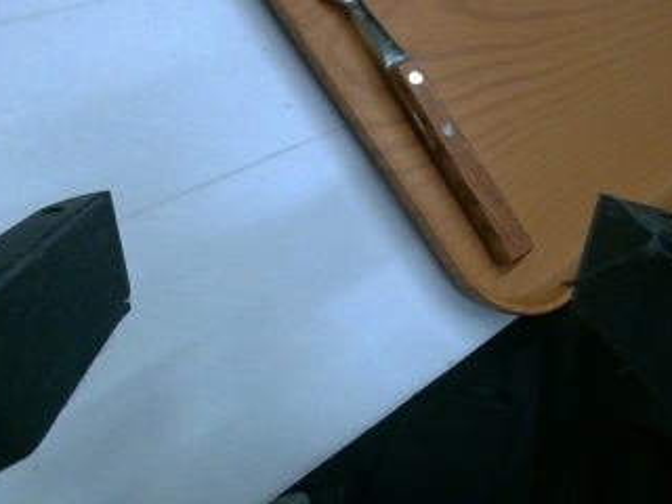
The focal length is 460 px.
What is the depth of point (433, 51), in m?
0.220
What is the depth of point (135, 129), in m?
0.171
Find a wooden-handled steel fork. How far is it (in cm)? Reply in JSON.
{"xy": [507, 238], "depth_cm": 18.8}
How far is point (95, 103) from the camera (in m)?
0.170
